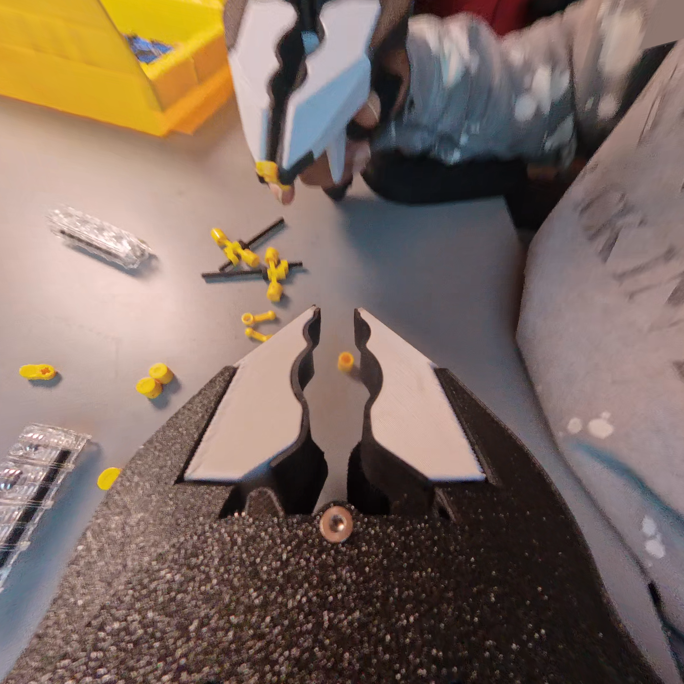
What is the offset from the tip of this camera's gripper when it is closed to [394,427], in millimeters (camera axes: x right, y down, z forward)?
(14, 37, -77)

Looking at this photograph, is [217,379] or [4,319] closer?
[217,379]

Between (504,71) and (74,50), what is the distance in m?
0.352

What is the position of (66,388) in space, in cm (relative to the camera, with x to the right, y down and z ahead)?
(-16.1, 2.7, 16.7)

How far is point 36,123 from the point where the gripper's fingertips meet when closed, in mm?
388

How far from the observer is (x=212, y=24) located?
34.6 cm

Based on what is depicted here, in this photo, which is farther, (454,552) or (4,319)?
(4,319)

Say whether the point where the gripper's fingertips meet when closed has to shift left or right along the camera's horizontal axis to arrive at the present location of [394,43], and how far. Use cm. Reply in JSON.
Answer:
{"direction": "right", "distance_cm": 2.4}

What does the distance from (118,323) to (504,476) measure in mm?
228

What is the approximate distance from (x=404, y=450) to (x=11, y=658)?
0.182 m

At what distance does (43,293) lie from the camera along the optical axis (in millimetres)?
196

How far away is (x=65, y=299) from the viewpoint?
195 mm

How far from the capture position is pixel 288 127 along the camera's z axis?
110mm

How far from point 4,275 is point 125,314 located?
92 mm

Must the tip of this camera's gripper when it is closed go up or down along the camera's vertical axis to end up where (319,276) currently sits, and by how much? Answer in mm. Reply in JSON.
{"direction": "up", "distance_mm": 37}

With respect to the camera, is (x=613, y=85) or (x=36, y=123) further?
(x=36, y=123)

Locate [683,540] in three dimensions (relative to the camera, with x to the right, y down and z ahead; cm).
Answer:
(16.2, 9.4, 13.6)

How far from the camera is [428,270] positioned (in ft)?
0.796

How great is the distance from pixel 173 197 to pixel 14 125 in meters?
0.191

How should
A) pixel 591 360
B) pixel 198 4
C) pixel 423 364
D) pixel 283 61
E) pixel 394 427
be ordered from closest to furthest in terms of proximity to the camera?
pixel 394 427, pixel 423 364, pixel 283 61, pixel 591 360, pixel 198 4

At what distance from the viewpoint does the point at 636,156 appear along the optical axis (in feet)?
0.592

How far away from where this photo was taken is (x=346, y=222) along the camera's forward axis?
0.262m

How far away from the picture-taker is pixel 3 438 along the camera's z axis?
152 millimetres

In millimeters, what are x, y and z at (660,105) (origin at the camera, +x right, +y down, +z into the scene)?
(192, -143, 173)

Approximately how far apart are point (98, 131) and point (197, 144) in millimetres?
97

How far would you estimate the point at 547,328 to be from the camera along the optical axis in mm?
191

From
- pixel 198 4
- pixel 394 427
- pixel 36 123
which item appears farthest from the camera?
pixel 198 4
